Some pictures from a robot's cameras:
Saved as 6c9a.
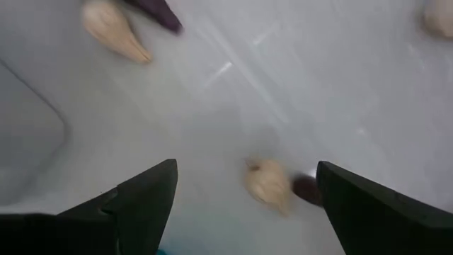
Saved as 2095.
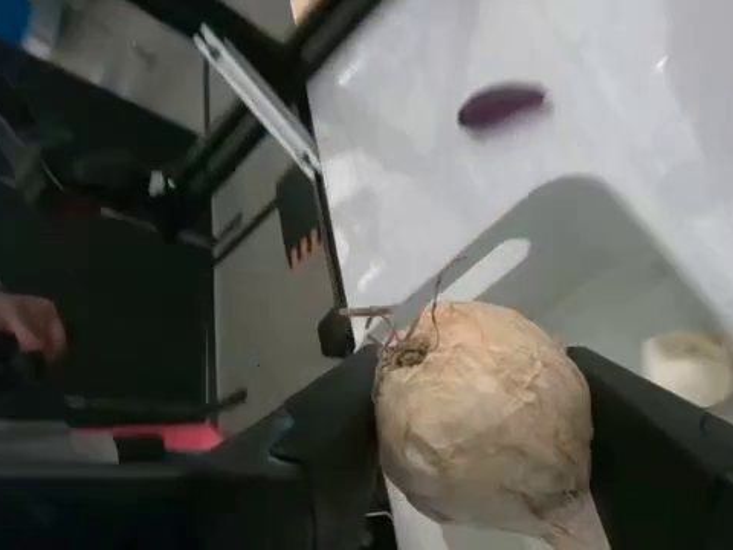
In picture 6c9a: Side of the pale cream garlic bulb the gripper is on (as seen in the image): right
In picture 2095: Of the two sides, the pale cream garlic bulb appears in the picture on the right.
